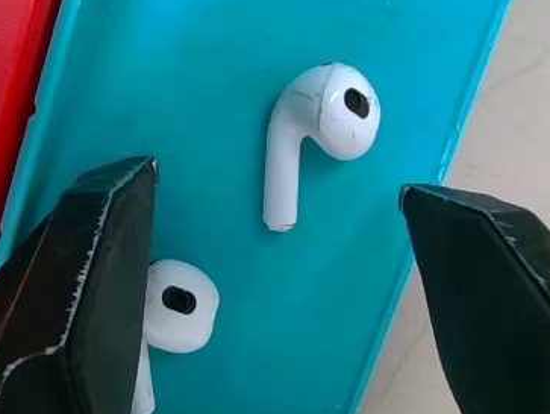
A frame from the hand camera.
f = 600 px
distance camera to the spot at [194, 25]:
10.4 cm
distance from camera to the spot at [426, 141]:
11.9 cm
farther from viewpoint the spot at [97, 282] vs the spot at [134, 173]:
the spot at [134, 173]
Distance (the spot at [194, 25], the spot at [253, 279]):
4.8 cm
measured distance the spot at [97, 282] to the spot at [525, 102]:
10.0 cm
